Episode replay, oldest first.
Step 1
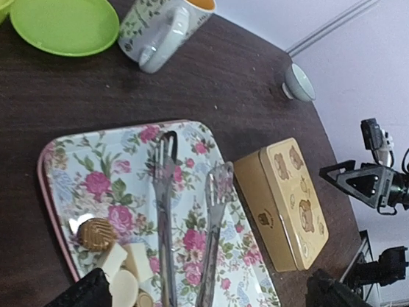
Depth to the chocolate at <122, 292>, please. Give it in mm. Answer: That's 178 mm.
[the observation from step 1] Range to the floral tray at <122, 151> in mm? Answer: Estimated at 249 mm.
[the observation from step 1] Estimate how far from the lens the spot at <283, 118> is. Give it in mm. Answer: The depth is 555 mm.
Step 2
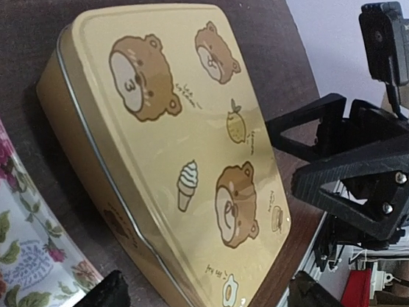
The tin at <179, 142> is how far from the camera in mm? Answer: 112 mm, roughly.
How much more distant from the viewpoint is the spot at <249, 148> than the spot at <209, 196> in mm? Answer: Estimated 31 mm.
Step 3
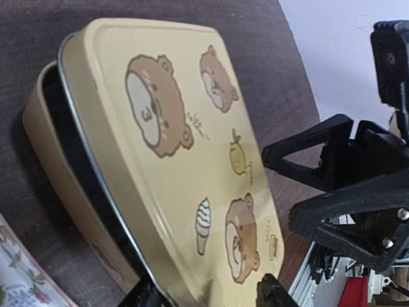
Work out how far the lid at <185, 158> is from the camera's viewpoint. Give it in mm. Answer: The lid at <185, 158> sits about 100 mm away.
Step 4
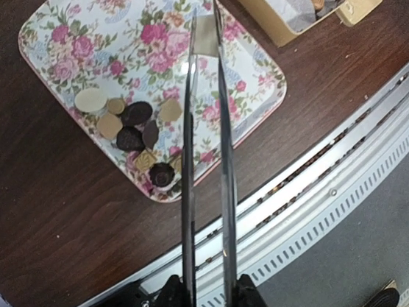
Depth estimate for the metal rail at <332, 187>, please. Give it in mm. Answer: I'd say 320 mm.
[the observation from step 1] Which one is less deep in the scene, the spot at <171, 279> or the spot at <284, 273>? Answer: Should be the spot at <171, 279>.
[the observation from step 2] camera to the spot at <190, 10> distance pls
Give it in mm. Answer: It's 125 mm away.
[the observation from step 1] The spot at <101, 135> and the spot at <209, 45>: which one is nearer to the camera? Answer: The spot at <101, 135>, I think.
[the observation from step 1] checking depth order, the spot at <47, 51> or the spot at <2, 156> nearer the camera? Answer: Looks like the spot at <2, 156>.
